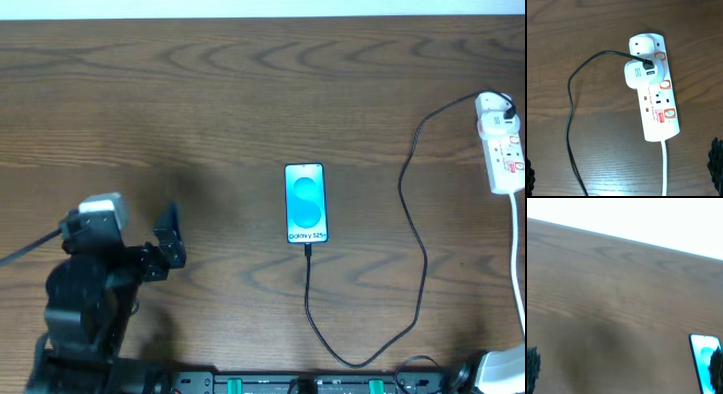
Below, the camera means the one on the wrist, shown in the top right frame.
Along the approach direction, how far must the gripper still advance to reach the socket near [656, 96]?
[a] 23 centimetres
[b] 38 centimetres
[a] 23 centimetres
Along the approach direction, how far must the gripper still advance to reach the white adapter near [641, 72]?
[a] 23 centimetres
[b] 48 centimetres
[a] 23 centimetres
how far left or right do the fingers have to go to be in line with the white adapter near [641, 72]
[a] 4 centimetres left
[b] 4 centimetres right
[b] 4 centimetres right
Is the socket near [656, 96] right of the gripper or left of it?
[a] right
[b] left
[a] right
